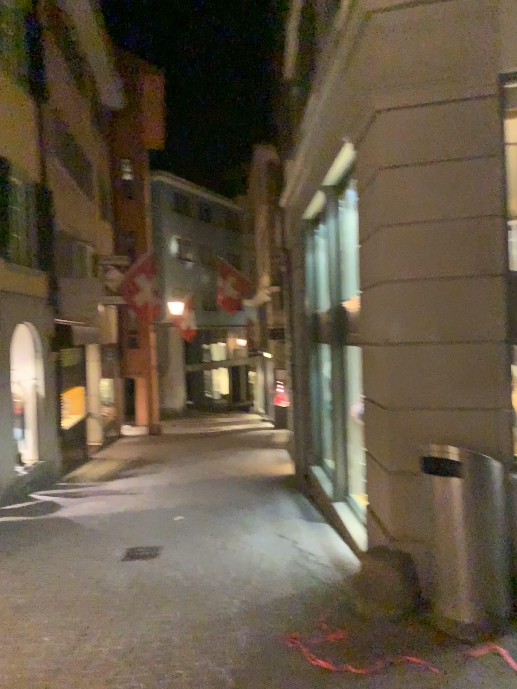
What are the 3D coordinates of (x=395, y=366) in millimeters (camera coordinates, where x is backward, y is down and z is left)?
(-4266, 217, -1032)

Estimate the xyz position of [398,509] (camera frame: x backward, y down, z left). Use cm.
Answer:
(-427, 128, -105)

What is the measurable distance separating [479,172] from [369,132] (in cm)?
86

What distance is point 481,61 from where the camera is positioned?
3945mm

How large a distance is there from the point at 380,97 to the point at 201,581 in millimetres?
4183

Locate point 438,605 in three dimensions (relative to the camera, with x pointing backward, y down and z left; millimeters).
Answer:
(-3693, 1734, -1171)

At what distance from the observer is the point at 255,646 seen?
368 centimetres

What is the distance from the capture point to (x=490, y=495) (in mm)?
3650

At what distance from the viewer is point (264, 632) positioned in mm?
3873

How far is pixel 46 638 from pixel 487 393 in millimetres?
3527

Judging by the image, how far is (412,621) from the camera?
3834 millimetres

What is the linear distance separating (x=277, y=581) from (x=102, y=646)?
1.55 m

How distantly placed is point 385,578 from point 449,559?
594 mm

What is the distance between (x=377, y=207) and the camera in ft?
13.9

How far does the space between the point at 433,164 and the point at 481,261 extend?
30.4 inches

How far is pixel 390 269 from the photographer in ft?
13.9

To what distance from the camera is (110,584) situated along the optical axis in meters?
4.99

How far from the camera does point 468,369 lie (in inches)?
159
